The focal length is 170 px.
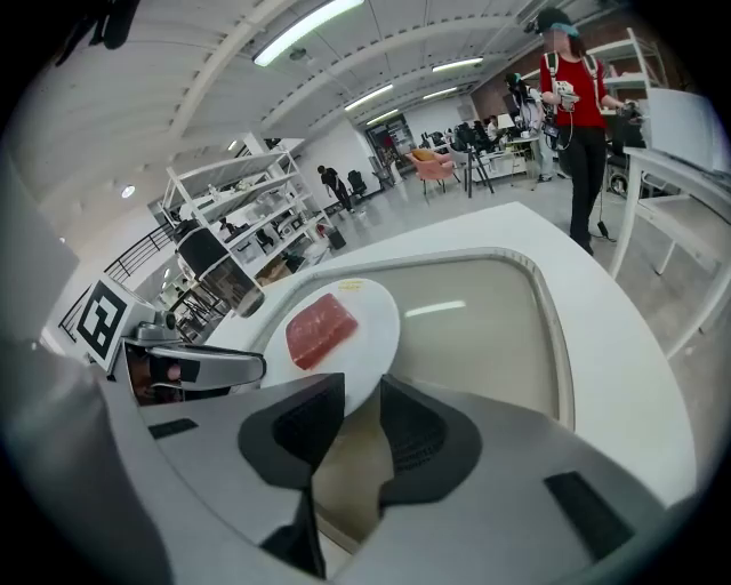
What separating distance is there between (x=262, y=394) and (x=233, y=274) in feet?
1.214

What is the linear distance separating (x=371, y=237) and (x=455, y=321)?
2.737 m

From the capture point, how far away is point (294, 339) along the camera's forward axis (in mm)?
141

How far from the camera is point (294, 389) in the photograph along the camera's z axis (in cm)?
7.4

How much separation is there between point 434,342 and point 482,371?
42 millimetres

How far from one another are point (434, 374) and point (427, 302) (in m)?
0.071

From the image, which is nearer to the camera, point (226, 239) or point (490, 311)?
point (490, 311)

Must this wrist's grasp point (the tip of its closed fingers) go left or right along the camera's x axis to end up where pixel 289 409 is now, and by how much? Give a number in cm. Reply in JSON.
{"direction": "left", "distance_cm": 2.3}

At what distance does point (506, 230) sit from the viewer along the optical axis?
18.1 cm

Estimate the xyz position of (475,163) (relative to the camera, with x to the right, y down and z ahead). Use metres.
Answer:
(1.577, -1.785, 1.881)

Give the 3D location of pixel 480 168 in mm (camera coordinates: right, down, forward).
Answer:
(1839, -1927, 2110)

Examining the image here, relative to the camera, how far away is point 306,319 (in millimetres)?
149

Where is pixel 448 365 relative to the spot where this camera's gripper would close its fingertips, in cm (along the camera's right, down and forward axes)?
(6.6, 0.1, 0.3)

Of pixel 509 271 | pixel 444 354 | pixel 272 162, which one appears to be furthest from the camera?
pixel 272 162

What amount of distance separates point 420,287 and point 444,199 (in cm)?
309.7

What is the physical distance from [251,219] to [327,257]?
116.8cm

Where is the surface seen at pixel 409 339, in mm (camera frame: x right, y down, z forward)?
(38, 43, 140)

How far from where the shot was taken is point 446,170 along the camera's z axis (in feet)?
8.496

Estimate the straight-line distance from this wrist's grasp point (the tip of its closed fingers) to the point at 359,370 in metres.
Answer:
0.014

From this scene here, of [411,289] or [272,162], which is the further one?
[272,162]

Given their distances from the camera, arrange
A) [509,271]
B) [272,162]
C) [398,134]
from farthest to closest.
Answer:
[398,134] > [272,162] > [509,271]

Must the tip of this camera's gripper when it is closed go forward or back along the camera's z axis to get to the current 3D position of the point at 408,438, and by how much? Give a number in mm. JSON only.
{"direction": "back", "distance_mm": 37}

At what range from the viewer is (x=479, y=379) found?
9.1 cm

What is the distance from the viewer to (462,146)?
3.539 m

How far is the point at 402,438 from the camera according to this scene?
0.072 m

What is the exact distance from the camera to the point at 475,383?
9.1cm

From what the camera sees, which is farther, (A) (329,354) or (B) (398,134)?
(B) (398,134)
